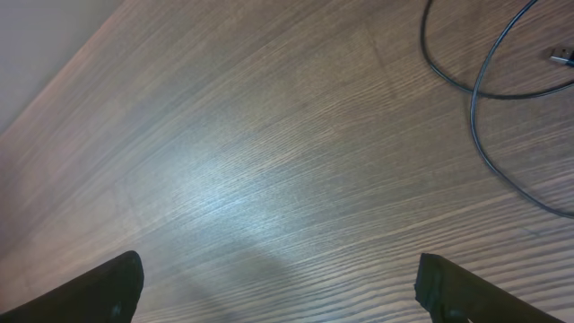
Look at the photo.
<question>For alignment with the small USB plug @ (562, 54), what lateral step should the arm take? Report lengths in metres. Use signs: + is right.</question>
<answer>0.242</answer>
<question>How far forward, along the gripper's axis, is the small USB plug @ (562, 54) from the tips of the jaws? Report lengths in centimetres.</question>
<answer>19.8</answer>
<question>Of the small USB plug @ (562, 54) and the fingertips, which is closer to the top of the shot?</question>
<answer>the small USB plug @ (562, 54)</answer>
